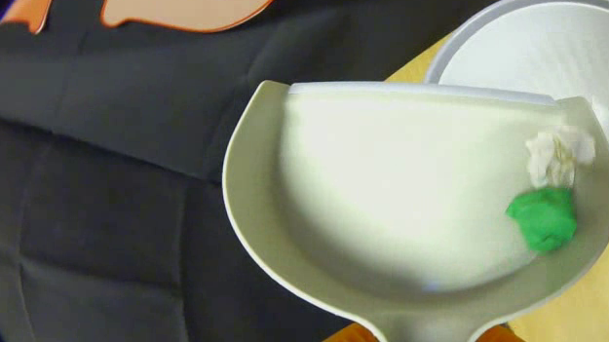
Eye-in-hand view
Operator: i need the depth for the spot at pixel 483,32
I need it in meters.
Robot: Around 0.278 meters.
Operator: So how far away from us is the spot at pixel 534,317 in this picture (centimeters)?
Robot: 28.7 centimeters, roughly.
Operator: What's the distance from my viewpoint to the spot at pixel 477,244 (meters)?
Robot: Looks like 0.134 meters.
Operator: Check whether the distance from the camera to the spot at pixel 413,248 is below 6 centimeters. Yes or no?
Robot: no
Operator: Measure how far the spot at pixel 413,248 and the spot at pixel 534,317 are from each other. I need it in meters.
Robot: Around 0.328 meters, point to point.
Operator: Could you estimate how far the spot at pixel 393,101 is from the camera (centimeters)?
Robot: The spot at pixel 393,101 sits about 17.0 centimeters away.
